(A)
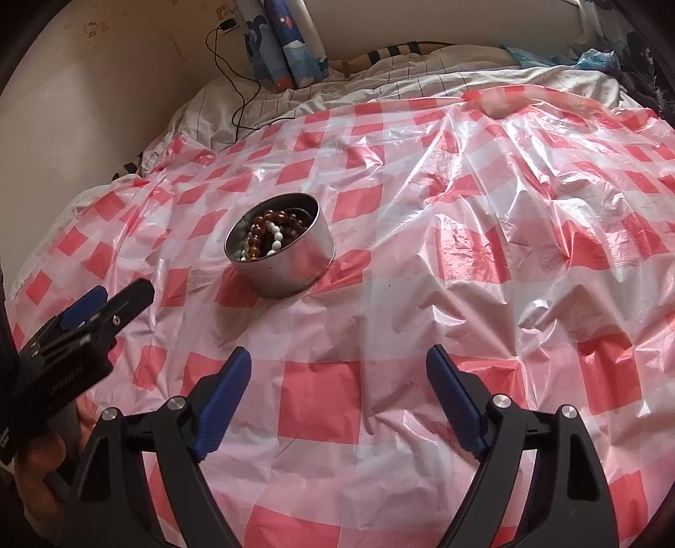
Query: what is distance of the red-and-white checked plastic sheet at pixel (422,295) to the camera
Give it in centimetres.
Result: Close to 16.4 centimeters.
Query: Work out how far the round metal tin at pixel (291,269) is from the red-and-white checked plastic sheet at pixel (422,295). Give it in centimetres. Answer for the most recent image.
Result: Straight line: 10.7 centimeters.
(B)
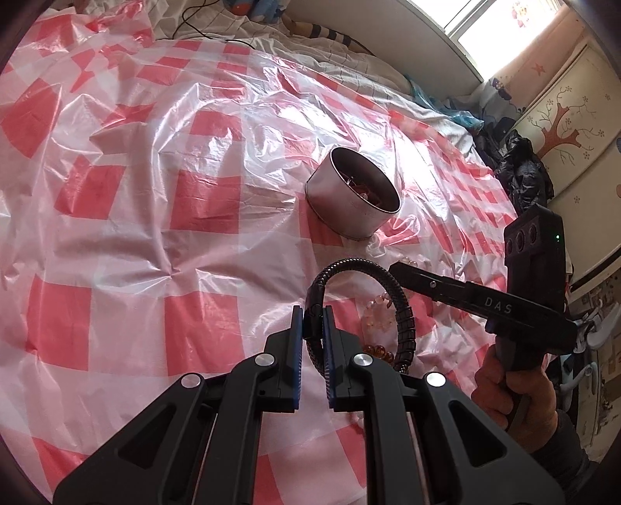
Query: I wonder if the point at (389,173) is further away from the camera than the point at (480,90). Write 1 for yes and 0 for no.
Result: 0
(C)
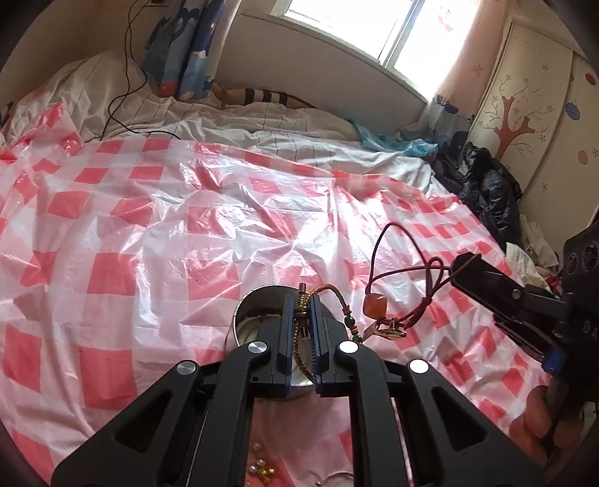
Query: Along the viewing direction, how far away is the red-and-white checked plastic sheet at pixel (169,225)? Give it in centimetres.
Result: 27.4 centimeters or so.
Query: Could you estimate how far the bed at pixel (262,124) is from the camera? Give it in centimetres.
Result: 64.5 centimeters from the camera.
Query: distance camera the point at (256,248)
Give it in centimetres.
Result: I'd say 30.7 centimeters.
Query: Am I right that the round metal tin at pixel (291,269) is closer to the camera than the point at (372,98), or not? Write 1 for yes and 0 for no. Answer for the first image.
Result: 1
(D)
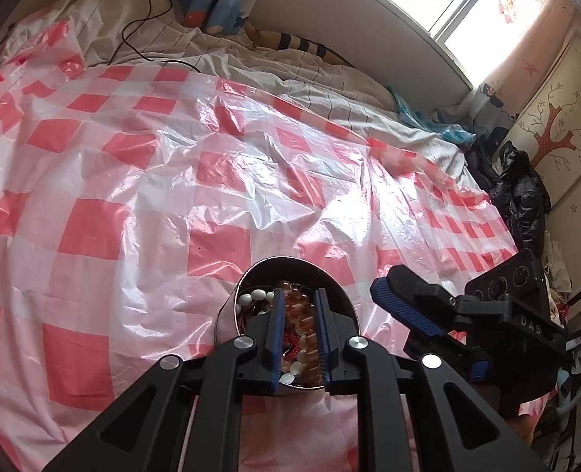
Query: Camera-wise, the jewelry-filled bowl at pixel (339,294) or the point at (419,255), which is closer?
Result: It looks like the jewelry-filled bowl at pixel (339,294) is nearer.
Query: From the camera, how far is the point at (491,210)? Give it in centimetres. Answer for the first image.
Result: 19.5 centimeters from the camera.
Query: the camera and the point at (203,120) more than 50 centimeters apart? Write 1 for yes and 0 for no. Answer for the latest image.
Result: 0
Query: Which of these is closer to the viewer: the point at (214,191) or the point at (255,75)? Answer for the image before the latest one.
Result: I'd say the point at (214,191).
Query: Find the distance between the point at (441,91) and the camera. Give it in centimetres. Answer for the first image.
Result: I'd estimate 43.2 centimeters.
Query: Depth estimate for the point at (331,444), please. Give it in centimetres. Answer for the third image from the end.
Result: About 12.9 centimeters.
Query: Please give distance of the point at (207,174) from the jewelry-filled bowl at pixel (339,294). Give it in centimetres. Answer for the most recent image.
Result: roughly 18.6 centimeters
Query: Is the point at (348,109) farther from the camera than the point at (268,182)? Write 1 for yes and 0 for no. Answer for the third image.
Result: 1
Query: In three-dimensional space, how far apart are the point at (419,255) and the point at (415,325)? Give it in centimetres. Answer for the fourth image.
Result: approx 22.9 centimeters
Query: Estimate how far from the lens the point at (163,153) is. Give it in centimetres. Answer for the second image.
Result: 17.0 centimeters from the camera.
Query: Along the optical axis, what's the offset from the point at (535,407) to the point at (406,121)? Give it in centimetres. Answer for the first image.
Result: 27.7 centimeters farther.
